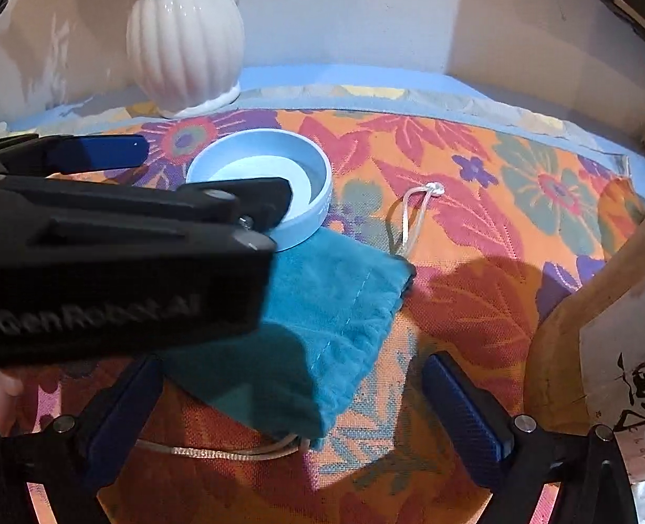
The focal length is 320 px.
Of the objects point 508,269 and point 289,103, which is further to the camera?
point 289,103

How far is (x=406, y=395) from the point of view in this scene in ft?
0.36

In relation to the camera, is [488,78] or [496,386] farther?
[488,78]

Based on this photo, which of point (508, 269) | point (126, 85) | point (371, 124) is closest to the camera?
point (508, 269)

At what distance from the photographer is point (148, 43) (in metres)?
0.15

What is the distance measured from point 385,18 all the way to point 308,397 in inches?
12.64

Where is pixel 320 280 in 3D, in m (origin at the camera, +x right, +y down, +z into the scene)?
(-0.001, 0.007, 0.125)

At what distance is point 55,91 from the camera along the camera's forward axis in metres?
0.26

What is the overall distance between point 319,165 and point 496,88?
0.28 meters

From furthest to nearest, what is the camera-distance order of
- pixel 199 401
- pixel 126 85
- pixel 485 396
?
pixel 126 85
pixel 199 401
pixel 485 396

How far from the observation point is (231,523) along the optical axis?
79mm

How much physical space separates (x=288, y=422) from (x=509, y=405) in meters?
0.09

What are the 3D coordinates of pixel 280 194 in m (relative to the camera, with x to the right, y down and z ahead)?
(-0.014, -0.024, 0.111)

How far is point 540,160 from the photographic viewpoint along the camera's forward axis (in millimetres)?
192

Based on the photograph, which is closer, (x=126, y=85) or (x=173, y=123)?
(x=173, y=123)

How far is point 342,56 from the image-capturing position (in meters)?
0.28

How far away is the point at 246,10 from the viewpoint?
0.23 meters

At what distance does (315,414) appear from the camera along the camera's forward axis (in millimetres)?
94

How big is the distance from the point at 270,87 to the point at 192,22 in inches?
3.71

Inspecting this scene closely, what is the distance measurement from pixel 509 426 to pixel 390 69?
324 millimetres

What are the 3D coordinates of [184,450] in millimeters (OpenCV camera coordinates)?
(-47, 67, 92)

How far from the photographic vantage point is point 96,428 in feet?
0.19

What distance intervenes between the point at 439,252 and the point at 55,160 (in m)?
0.17
